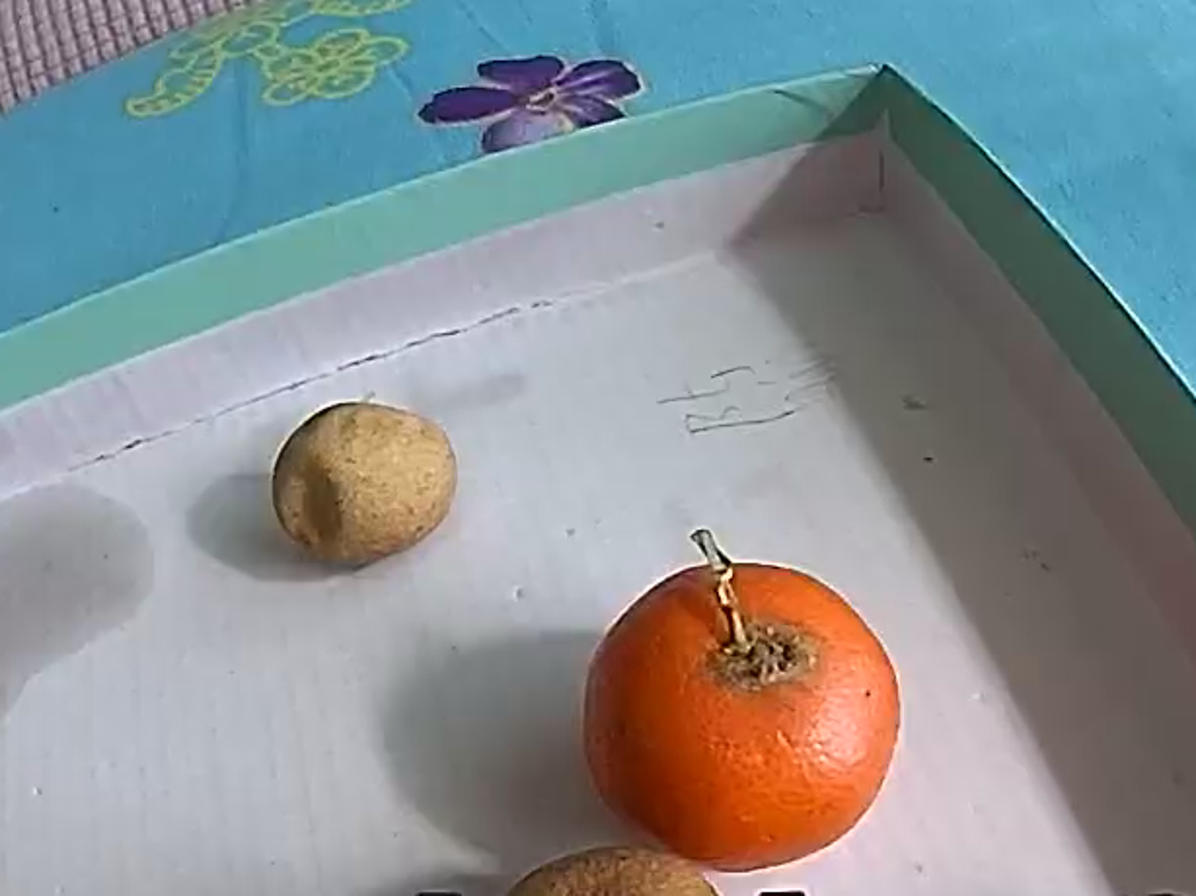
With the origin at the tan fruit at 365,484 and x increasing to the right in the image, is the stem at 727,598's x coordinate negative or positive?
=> positive
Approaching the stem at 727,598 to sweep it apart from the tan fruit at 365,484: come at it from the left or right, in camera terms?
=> left
